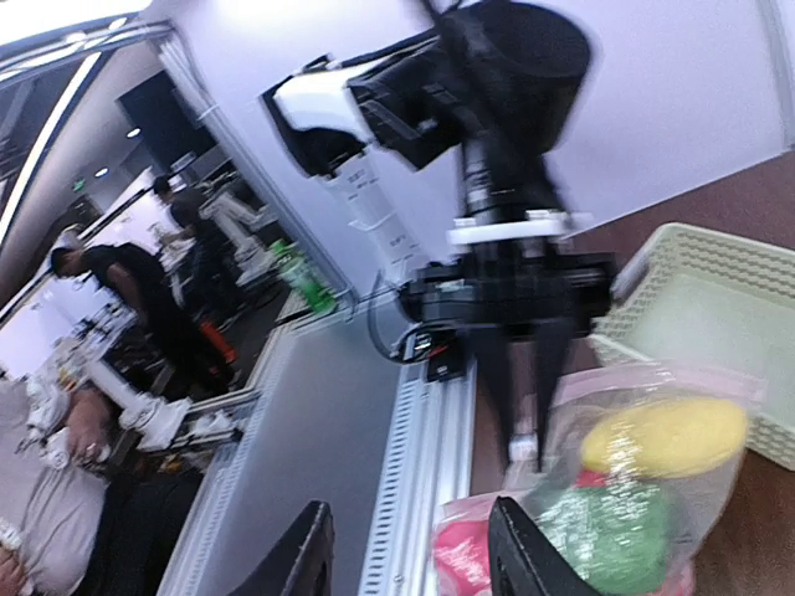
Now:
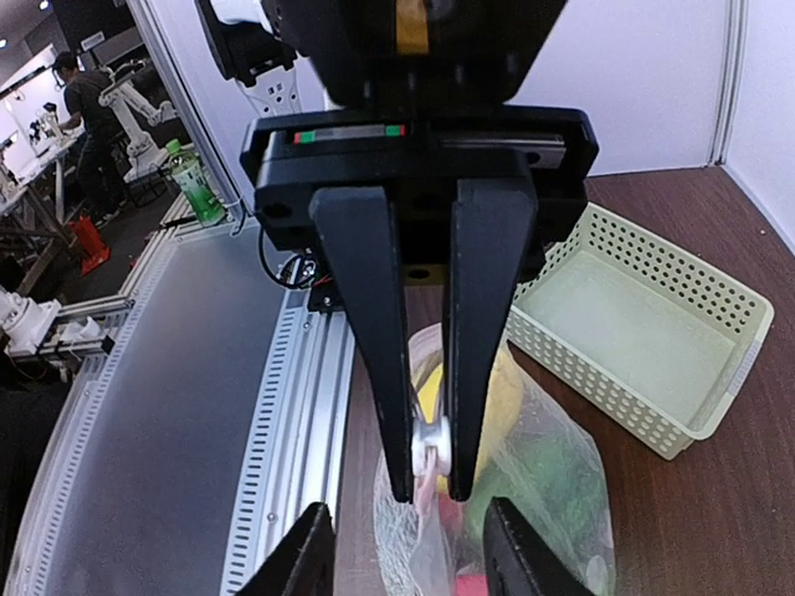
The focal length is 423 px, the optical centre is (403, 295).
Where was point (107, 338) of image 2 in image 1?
[236, 429]
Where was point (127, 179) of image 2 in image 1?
[239, 283]
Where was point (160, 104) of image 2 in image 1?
[259, 210]
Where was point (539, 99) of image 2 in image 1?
[605, 133]
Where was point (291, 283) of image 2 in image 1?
[405, 359]
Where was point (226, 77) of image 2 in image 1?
[308, 176]
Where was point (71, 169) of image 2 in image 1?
[187, 280]
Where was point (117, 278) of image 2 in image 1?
[243, 375]
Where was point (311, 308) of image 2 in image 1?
[428, 379]
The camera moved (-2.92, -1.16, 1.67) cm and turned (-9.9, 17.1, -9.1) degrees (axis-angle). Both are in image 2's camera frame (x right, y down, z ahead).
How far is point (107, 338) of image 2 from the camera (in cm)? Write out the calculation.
In image 1: (236, 429)
Lens distortion: too large to triangulate
Estimated depth ≈ 66.1 cm
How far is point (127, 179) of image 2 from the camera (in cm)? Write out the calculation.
In image 1: (239, 283)
Lens distortion: too large to triangulate
Estimated depth ≈ 117.8 cm
